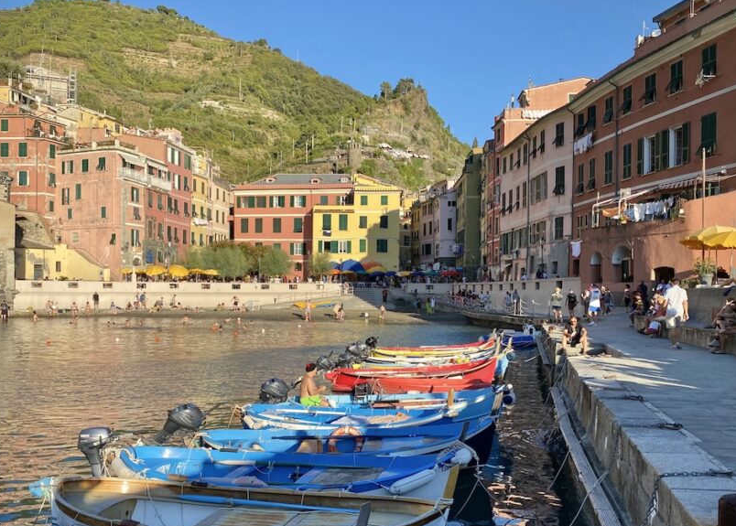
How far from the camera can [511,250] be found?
59.0 metres

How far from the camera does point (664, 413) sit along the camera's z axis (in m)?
10.8

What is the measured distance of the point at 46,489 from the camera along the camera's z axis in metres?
11.0

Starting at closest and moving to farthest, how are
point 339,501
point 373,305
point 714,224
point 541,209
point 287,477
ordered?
1. point 339,501
2. point 287,477
3. point 714,224
4. point 541,209
5. point 373,305

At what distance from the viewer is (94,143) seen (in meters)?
71.1

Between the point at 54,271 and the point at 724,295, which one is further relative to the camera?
the point at 54,271

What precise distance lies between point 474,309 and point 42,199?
1827 inches

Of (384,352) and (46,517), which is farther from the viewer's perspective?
(384,352)

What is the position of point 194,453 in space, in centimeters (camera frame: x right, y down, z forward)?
(-274, 301, 1143)

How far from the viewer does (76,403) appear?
71.6 feet

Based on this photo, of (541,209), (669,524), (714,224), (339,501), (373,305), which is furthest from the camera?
(373,305)

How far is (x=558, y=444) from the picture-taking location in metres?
15.8

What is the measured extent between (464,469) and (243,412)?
15.0ft

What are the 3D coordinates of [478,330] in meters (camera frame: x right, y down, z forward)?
(7.47, 4.60, 49.36)

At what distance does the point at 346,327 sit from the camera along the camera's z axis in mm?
53665

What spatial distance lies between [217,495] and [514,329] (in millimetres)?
37001

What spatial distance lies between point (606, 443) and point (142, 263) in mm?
66586

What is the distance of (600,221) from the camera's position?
132 feet

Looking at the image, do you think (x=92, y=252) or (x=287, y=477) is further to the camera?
(x=92, y=252)

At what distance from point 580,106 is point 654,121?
957 cm

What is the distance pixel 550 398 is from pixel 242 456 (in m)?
12.9

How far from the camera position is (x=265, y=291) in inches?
2610

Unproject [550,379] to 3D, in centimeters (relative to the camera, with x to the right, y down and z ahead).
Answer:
(634, 404, 2529)
